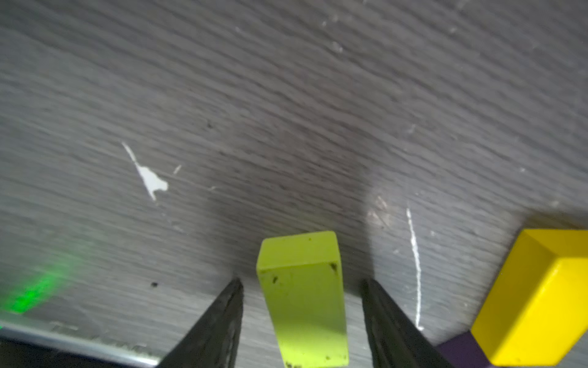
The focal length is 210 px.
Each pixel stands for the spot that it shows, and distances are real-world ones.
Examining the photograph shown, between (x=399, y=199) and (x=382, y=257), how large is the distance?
2.7 cm

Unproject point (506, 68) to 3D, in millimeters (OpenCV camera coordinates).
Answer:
(61, -30, 60)

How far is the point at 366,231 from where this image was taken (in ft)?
0.270

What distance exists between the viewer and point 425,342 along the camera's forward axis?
0.060m

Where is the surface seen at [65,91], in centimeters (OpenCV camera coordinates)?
(-7.2, -2.5, 6.3)

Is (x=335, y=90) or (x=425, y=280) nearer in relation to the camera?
(x=335, y=90)

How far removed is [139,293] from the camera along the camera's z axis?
9.6 cm

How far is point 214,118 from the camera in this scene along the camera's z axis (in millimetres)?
66

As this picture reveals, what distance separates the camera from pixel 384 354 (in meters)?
0.077

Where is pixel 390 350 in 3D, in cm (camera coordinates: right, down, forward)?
(3.0, 5.4, 6.8)

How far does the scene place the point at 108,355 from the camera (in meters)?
0.115

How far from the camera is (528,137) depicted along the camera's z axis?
0.068 m

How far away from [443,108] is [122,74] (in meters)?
0.098

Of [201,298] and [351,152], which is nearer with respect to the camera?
[351,152]

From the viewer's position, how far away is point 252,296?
0.097 m

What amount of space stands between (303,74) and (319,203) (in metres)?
0.042

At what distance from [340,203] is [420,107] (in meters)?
0.039

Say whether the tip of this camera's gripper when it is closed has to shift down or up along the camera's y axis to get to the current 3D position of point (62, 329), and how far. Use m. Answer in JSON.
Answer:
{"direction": "down", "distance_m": 0.023}

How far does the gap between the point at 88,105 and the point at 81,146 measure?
0.014 meters

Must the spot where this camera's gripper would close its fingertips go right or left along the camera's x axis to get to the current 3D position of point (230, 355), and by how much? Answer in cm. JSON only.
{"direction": "left", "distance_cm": 2.7}

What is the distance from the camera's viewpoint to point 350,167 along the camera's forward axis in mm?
72

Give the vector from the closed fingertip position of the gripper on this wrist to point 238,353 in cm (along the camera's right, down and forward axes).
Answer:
(-3.4, 4.1, 1.9)

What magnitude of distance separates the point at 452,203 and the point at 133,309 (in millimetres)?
149

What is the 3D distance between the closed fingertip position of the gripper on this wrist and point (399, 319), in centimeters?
4.3

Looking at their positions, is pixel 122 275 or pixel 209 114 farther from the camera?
pixel 122 275
